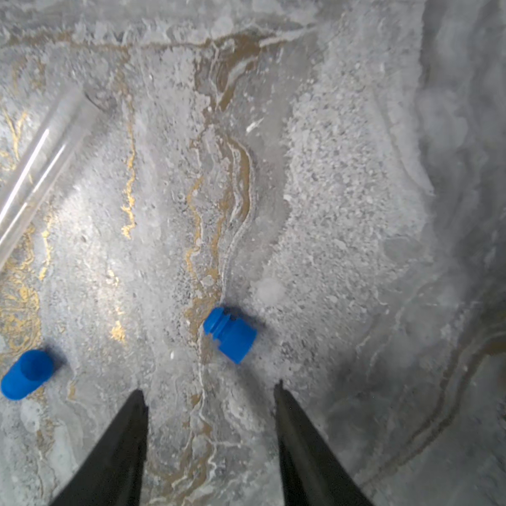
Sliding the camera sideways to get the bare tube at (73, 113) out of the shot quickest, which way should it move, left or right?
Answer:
Right
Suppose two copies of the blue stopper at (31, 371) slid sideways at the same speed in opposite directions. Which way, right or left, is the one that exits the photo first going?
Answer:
Left
